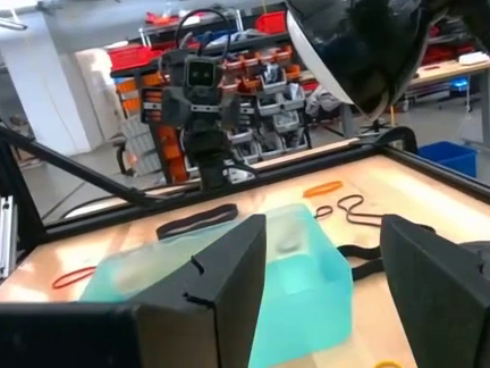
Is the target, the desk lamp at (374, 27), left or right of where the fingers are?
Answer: right
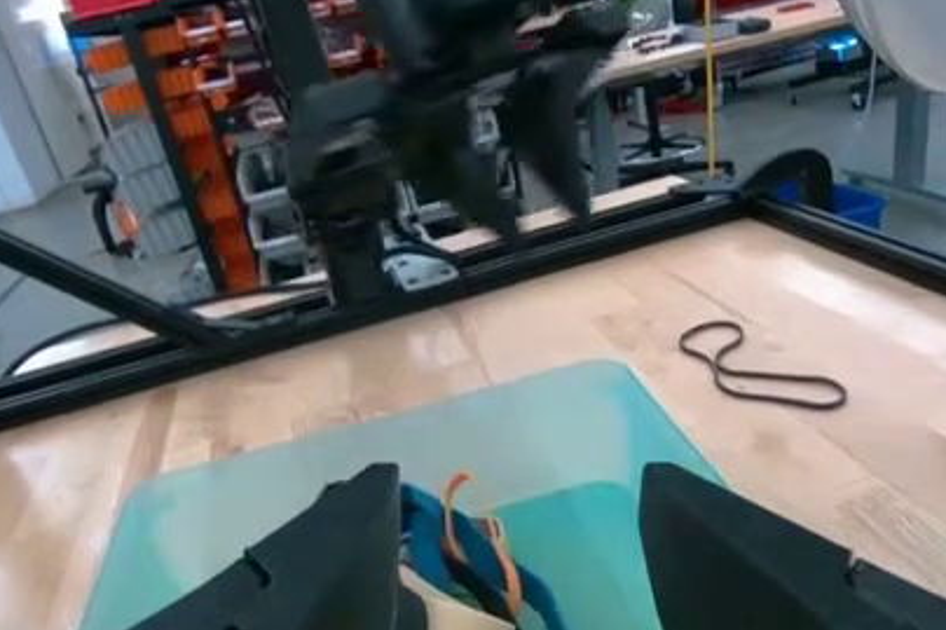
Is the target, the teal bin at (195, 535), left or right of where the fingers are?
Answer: left
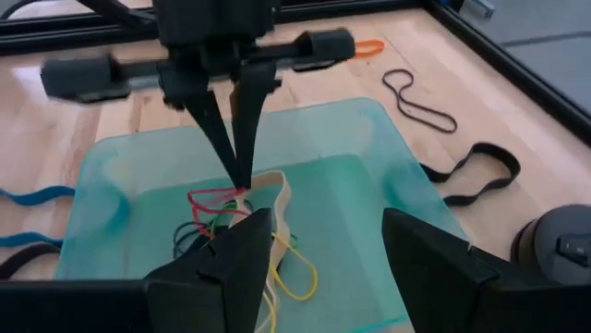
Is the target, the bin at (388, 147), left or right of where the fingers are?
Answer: right
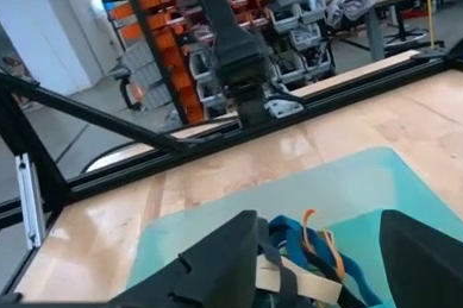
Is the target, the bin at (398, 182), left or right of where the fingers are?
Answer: right
